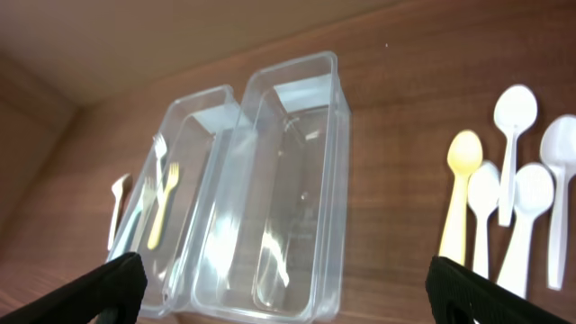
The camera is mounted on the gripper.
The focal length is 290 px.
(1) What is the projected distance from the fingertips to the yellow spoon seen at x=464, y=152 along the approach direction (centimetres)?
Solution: 22.6 cm.
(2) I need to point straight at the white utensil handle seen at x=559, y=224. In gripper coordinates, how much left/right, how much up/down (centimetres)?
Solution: Right: 24.5 cm / down: 8.9 cm.
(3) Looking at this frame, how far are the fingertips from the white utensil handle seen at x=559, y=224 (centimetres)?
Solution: 29.7 cm.
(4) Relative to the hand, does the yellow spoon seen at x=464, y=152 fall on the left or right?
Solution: Right.
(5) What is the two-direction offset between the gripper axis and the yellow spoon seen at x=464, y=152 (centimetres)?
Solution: Right: 19.7 cm / down: 5.4 cm.
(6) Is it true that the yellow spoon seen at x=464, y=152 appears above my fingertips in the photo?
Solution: Yes.
